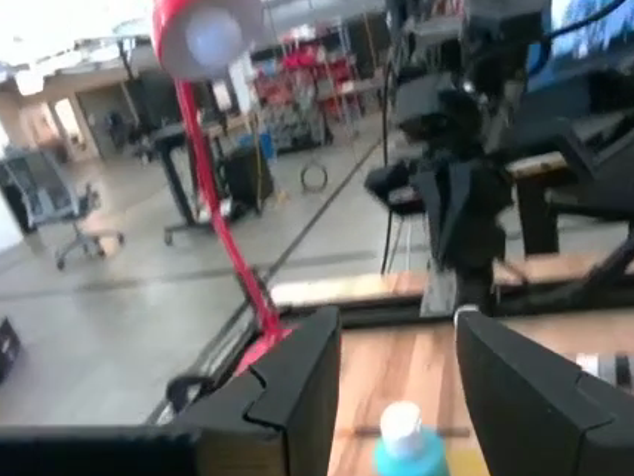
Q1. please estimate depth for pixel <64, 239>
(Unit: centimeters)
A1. About 516.4 cm.

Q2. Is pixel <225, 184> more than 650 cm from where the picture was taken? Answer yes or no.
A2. No.

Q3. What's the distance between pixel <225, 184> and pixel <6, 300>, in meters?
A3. About 2.002 m.

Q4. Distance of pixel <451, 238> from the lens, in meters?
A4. About 0.365 m.

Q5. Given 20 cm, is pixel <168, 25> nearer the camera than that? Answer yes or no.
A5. No.

